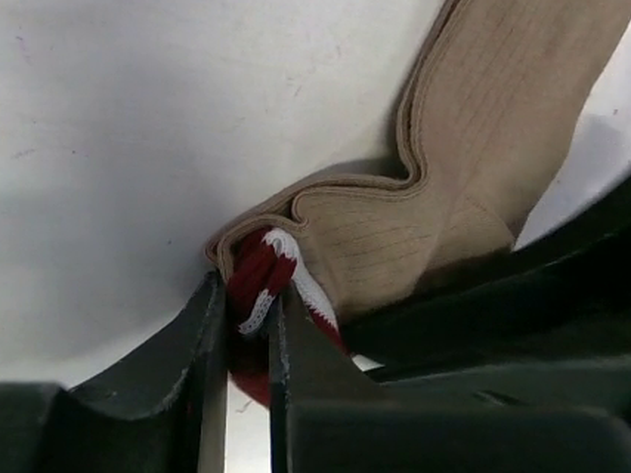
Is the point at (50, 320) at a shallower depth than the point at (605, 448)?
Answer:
no
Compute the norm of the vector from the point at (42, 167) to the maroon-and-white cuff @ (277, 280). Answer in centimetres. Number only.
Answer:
5.7
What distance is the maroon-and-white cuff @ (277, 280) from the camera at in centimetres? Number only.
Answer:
13.7
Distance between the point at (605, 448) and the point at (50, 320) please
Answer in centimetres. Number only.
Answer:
12.4
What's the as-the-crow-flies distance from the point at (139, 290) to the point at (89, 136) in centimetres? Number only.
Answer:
4.5
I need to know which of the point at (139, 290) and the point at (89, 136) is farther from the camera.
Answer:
point at (139, 290)
